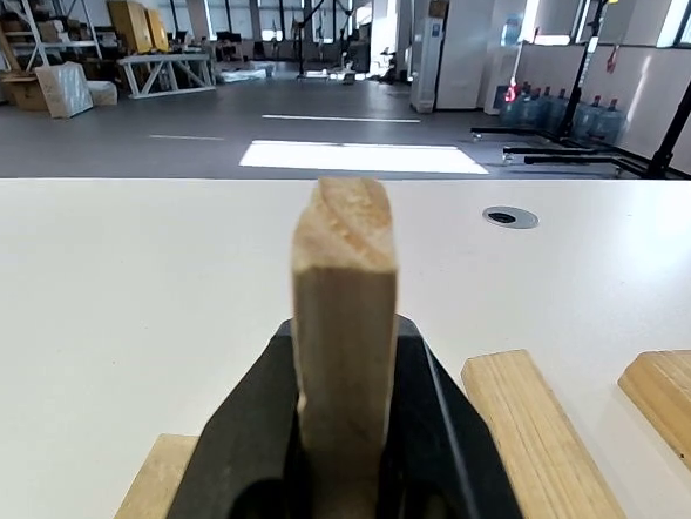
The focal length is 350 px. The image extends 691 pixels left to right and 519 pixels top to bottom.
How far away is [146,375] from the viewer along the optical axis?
200 millimetres

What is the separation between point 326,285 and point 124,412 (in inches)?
6.99

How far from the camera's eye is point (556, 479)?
0.12 metres

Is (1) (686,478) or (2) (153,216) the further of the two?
(2) (153,216)

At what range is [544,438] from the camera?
5.47 inches

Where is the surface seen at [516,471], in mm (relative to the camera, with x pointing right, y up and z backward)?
(64, -79, -126)

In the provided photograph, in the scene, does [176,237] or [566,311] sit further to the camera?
[176,237]

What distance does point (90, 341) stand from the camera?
8.77 inches

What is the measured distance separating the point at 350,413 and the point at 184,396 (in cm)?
15.9

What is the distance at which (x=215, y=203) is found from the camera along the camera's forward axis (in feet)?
1.31

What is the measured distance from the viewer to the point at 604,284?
0.908ft

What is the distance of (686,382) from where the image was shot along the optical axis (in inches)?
6.48

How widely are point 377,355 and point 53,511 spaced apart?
16.8cm

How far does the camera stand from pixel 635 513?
13.2cm

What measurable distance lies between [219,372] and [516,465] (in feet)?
0.51

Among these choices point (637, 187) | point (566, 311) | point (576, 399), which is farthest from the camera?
point (637, 187)

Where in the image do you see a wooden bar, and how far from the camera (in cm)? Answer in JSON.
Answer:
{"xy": [344, 288], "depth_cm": 5.8}

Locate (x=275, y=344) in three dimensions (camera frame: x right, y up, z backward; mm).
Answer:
(-15, -18, -75)
